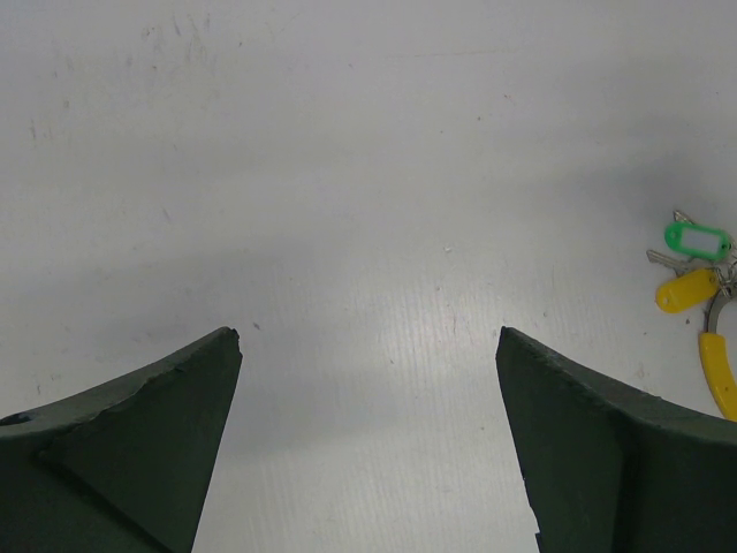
(1) Right or left: which direction should I push the yellow-tagged key at <692, 288> to close its gap with the photo's centre line? Return JSON.
Solution: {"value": "left"}
(2) From the camera's view, which side of the gripper is the yellow-tagged key at <692, 288> on, left or right? Return JSON.
Solution: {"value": "right"}
